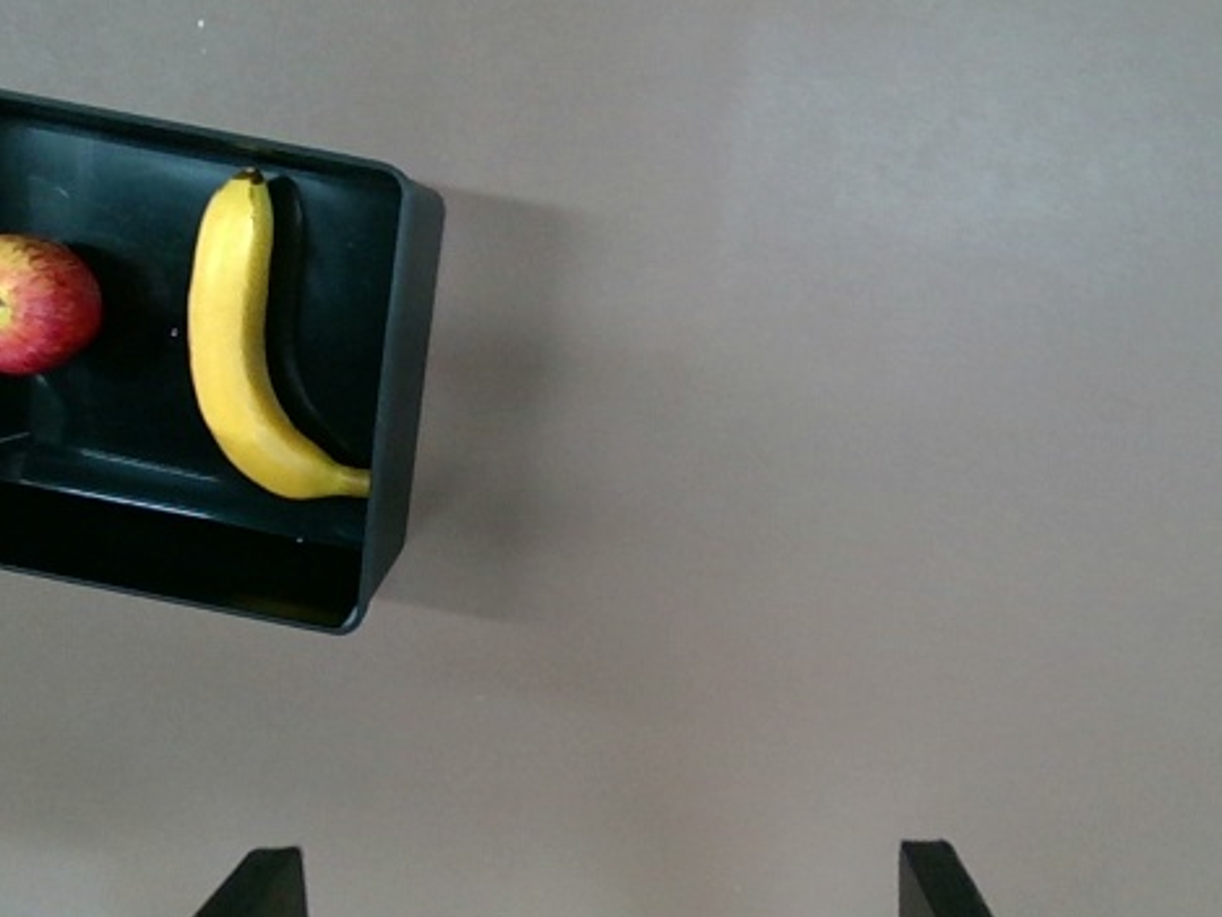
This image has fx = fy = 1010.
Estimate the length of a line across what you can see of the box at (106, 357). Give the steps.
Actual size ≈ 25.4 cm
Edges: (65, 579), (151, 120)
Apparent size = √((151 - 65)² + (579 - 120)²) = 467 px
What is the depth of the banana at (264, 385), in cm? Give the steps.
Actual size ≈ 16.6 cm
Edges: (203, 212), (305, 499)
Apparent size = √((305 - 203)² + (499 - 212)²) = 305 px
Depth = focal length × actual size / apparent size = 1010 × 16.6 / 305 = 55.0 cm
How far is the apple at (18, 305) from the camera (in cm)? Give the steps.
Actual size ≈ 7.4 cm
Edges: (18, 235), (18, 373)
Apparent size = 373 - 235 = 138 px
Depth = focal length × actual size / apparent size = 1010 × 7.4 / 138 = 54.2 cm
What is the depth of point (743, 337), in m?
0.575
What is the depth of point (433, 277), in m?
0.566
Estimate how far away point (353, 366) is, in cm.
59.3
